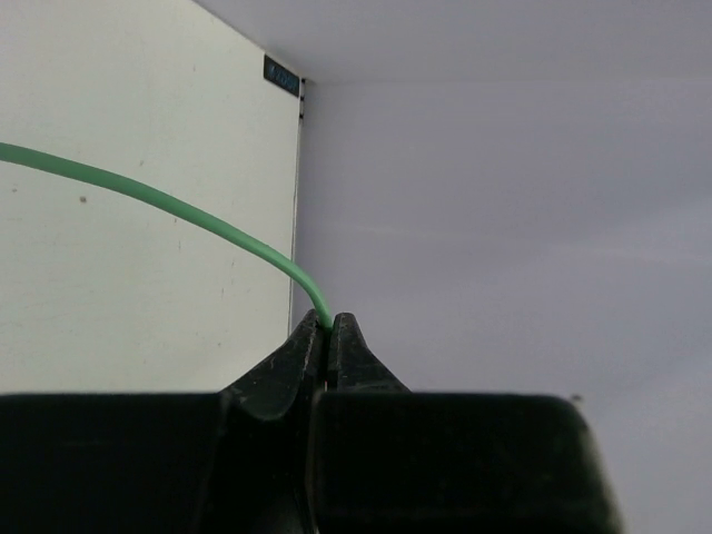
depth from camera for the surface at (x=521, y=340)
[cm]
70 cm
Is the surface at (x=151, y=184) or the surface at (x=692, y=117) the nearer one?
the surface at (x=151, y=184)
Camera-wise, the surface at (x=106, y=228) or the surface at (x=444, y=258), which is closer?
the surface at (x=106, y=228)
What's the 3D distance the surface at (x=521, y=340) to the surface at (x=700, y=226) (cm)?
29 cm
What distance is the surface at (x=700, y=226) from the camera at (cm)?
60 cm
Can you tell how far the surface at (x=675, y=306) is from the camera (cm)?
62 cm
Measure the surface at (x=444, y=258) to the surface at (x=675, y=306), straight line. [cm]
34 cm
